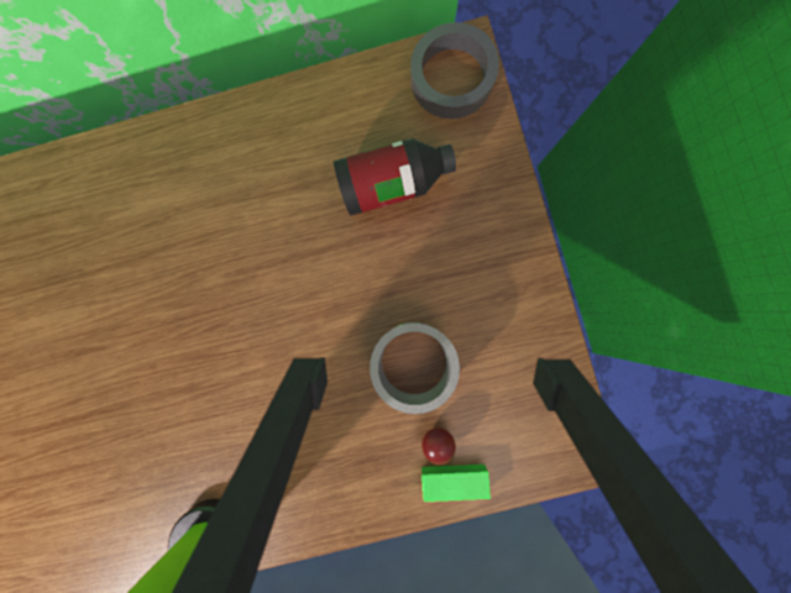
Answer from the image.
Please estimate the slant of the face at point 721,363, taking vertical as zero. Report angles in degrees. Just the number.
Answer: 0
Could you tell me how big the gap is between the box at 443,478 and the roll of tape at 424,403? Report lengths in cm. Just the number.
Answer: 7.5
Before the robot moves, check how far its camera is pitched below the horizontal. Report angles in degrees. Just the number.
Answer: 86
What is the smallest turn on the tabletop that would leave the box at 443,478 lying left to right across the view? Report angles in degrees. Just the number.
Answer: 4
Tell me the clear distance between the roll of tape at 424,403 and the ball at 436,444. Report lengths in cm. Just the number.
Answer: 2.8
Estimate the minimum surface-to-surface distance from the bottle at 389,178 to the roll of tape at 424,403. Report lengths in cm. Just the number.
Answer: 13.4
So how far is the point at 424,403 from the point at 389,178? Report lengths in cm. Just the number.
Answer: 23.7
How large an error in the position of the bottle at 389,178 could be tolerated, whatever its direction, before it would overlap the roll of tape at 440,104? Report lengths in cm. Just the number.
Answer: 4.9
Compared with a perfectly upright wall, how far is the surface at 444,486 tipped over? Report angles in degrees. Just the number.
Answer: 90
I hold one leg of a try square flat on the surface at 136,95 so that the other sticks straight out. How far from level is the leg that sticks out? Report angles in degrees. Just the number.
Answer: 0
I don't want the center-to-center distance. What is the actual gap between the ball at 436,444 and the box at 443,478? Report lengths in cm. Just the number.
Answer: 1.2
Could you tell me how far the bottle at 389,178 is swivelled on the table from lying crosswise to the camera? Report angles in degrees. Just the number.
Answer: 15
